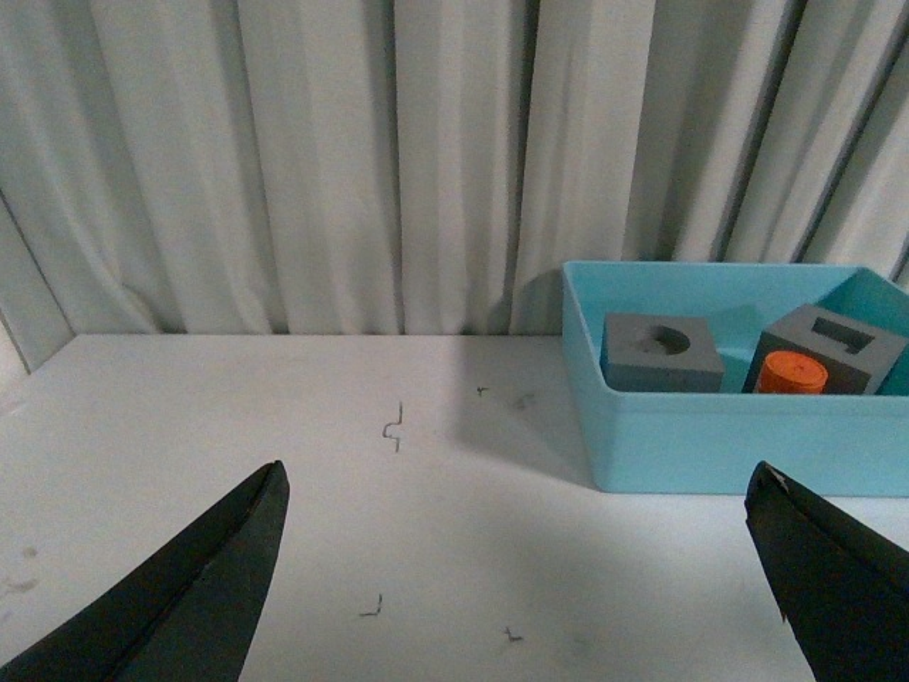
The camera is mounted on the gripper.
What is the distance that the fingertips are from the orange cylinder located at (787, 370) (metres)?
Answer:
0.443 metres
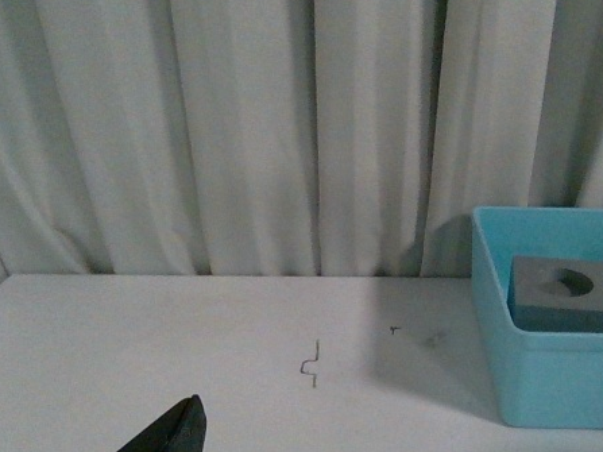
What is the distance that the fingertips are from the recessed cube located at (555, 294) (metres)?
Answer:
0.401 metres
